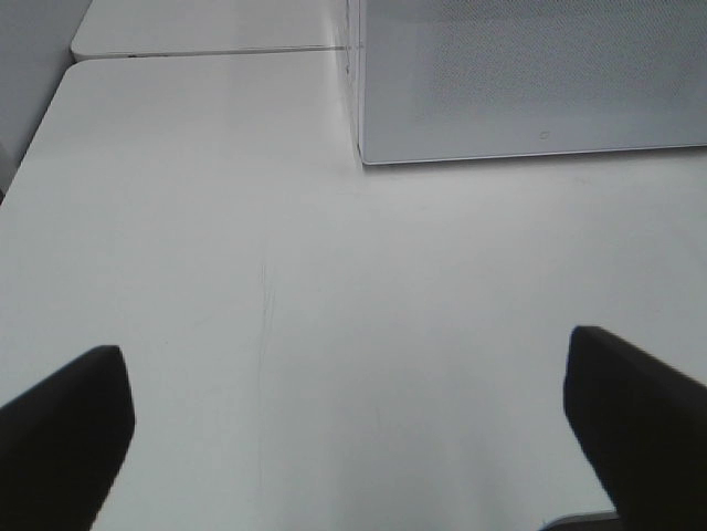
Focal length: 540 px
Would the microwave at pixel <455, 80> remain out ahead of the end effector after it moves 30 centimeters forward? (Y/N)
Y
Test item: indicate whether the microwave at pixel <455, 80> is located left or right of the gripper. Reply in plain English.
From what I can see, right.
